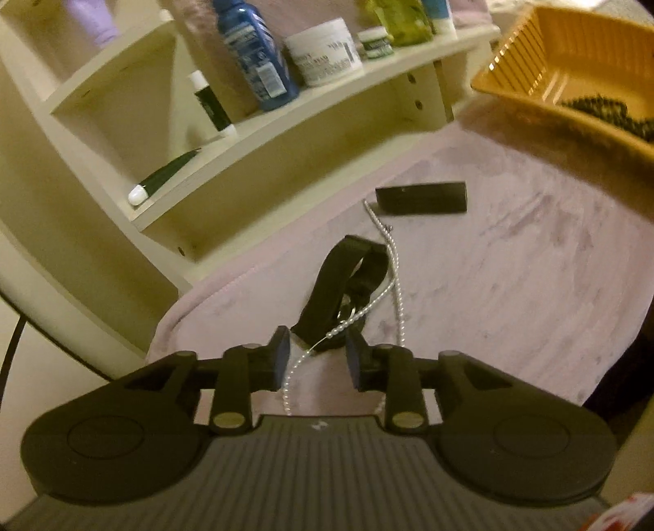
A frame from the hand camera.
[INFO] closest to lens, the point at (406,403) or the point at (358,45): point at (406,403)
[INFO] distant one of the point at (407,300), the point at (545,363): point at (407,300)
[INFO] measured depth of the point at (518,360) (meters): 0.123
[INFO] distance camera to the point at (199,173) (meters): 0.218
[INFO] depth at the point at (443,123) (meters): 0.298
